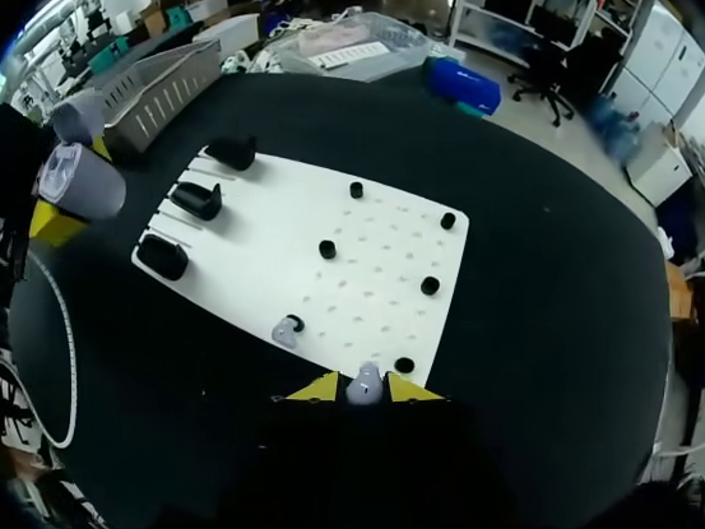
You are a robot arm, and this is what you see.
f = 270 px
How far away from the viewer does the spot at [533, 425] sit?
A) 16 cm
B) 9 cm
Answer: A) 16 cm
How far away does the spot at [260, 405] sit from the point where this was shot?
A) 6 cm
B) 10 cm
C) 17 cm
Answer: C) 17 cm
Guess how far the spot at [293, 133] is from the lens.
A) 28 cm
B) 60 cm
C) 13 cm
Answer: A) 28 cm
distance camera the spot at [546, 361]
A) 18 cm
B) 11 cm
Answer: A) 18 cm
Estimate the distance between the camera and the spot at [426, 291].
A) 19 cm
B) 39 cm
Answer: A) 19 cm
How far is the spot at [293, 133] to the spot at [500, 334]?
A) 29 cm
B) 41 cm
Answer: A) 29 cm
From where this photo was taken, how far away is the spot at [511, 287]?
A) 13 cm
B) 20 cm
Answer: B) 20 cm
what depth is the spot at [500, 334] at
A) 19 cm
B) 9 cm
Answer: A) 19 cm
